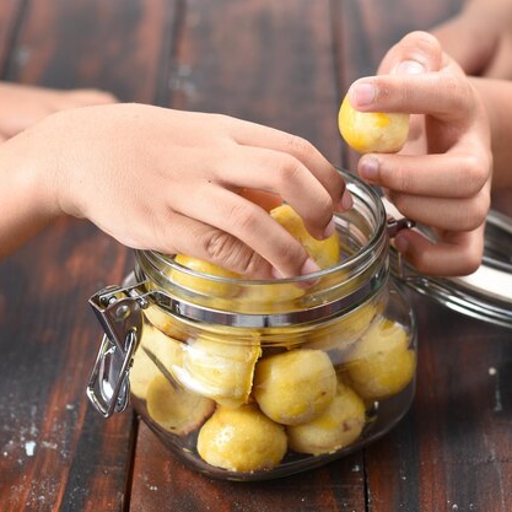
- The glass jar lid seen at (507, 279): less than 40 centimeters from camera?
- No.
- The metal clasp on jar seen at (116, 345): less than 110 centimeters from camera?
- Yes.
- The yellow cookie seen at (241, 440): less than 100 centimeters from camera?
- Yes.
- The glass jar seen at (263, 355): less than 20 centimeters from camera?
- No.
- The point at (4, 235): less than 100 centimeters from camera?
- Yes.
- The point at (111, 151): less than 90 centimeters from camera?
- Yes.
